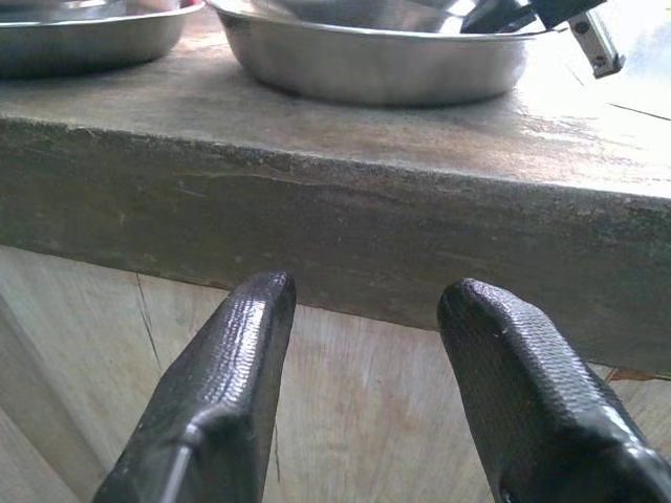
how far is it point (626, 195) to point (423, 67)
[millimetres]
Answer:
I get 95 mm.
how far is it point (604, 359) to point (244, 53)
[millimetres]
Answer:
I get 216 mm.
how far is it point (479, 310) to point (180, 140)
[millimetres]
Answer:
I get 133 mm.
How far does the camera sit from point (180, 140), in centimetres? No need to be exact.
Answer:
Close to 16 cm.
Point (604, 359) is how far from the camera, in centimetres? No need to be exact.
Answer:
It's about 18 cm away.
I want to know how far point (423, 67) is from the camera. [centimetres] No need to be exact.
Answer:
Its depth is about 18 cm.
